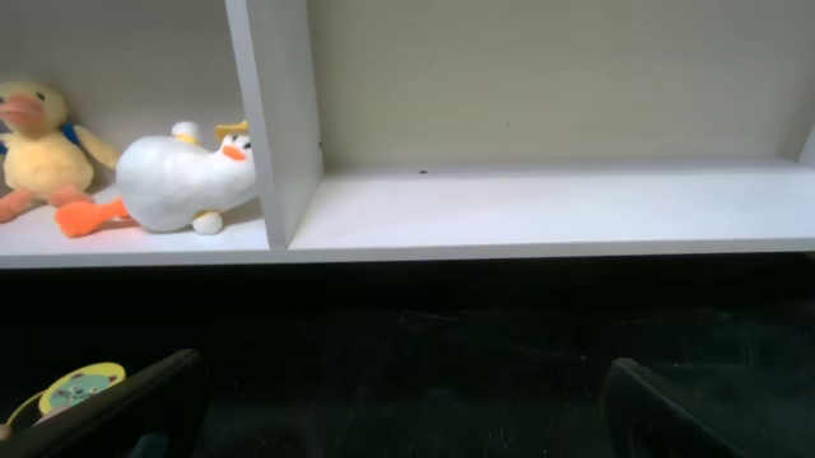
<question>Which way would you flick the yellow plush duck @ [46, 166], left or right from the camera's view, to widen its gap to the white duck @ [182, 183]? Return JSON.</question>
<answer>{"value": "left"}</answer>
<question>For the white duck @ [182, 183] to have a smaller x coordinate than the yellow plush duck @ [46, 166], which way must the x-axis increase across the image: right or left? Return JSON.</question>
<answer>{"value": "left"}</answer>
